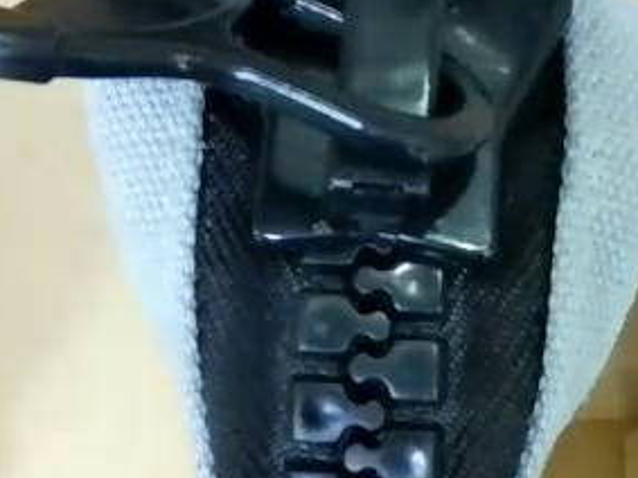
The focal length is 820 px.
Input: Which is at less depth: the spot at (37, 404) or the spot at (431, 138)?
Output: Measured from the camera, the closer of the spot at (37, 404) and the spot at (431, 138) is the spot at (431, 138).
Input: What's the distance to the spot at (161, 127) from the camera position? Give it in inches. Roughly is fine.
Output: The depth of the spot at (161, 127) is 3 inches.
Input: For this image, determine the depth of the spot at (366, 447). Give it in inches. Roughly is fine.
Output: The spot at (366, 447) appears at a camera distance of 3 inches.
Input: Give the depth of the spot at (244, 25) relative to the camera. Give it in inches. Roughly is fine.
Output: The spot at (244, 25) appears at a camera distance of 3 inches.
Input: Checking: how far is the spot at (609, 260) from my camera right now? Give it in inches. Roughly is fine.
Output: In camera coordinates, the spot at (609, 260) has a depth of 3 inches.
